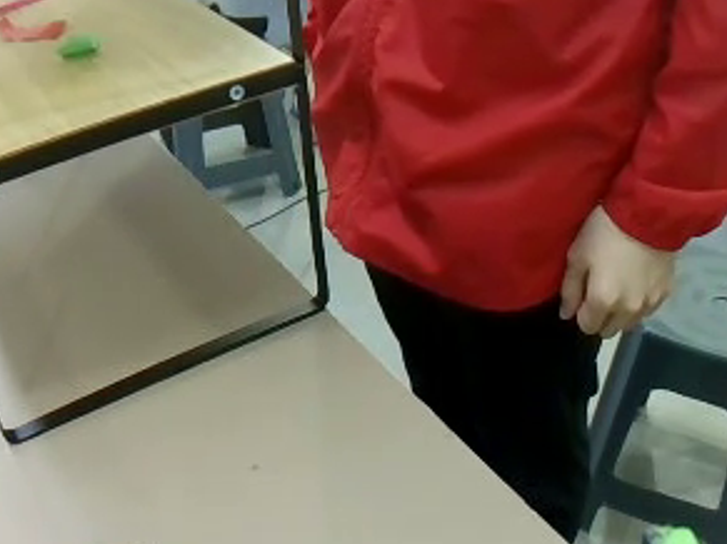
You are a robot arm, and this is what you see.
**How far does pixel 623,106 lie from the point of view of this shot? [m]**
About 0.554 m.

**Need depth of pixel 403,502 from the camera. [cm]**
Roughly 42.6 cm.

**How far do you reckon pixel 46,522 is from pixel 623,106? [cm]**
About 42.2 cm.

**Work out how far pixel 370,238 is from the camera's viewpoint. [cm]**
Looks like 71.4 cm.

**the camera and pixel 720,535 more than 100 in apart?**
no

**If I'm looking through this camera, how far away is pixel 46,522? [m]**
Looks like 0.421 m.

